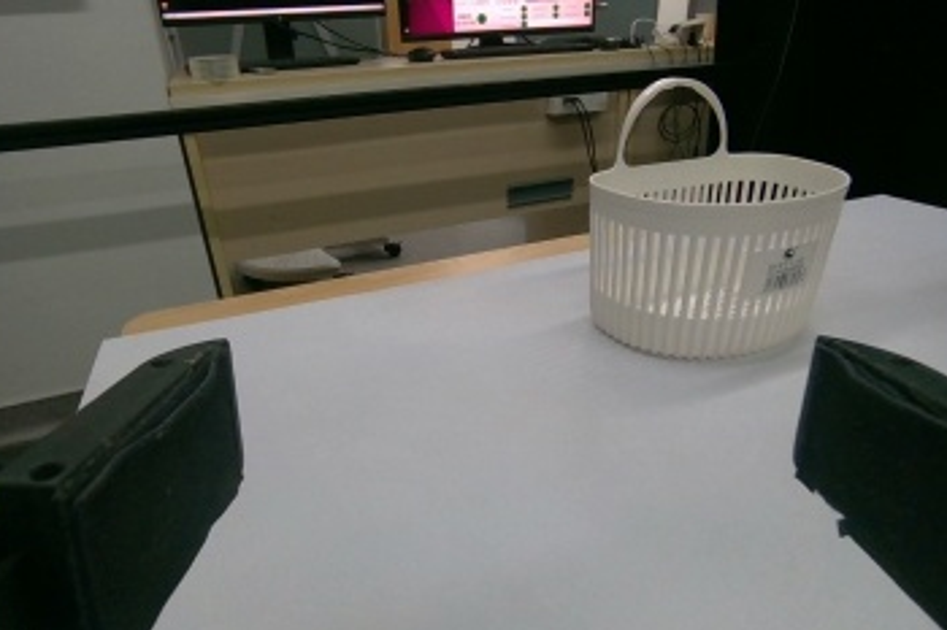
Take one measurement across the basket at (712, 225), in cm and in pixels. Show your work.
Actual span ≈ 14.6 cm
Edges: (594, 193), (825, 263)
Span in pixels = √((825 − 594)² + (263 − 193)²) = 241 px
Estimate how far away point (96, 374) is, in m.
0.387
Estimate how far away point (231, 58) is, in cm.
130.6
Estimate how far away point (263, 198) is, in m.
1.432
